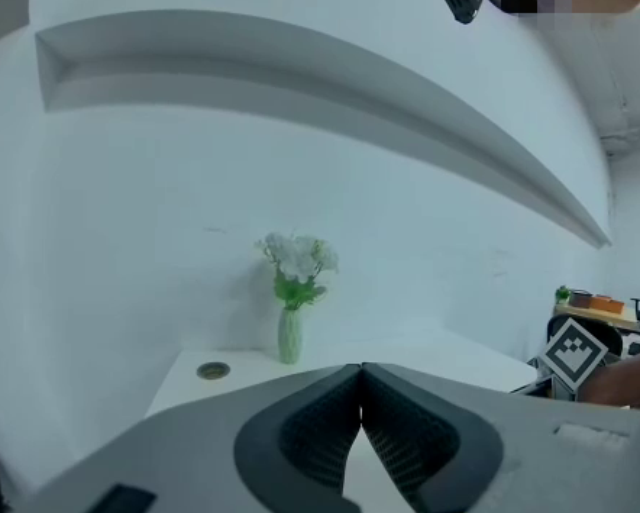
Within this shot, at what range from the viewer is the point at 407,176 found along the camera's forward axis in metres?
0.610

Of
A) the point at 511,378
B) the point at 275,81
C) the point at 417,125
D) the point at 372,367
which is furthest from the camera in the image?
the point at 417,125

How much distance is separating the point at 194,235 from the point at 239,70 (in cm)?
43.6

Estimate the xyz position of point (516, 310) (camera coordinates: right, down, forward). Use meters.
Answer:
(1.011, 0.301, 0.850)

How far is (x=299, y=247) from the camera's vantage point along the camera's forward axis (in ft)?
1.283

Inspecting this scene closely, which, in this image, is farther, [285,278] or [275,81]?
[275,81]

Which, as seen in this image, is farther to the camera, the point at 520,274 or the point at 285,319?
the point at 520,274

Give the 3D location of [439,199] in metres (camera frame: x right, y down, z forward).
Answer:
(0.396, -0.195, 0.648)

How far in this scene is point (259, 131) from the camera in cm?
49.6

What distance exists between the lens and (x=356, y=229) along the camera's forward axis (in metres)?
0.578

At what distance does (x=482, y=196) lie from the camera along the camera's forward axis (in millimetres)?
712

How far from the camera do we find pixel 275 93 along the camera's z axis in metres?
0.496

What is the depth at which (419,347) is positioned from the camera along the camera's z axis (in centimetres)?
57.7

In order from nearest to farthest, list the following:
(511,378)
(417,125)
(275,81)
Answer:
(511,378) → (275,81) → (417,125)

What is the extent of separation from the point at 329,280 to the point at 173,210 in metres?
0.409

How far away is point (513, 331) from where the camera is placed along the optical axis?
2.826 feet

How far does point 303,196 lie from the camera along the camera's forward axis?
53.6cm

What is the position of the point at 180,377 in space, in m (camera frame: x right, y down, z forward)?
(-0.292, 0.243, 0.394)

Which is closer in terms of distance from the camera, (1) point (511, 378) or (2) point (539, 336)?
(1) point (511, 378)

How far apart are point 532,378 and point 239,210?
83.6 cm

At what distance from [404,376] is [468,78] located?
0.842 meters

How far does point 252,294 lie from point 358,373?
46.5 centimetres

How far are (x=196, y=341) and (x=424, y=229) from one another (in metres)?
0.713
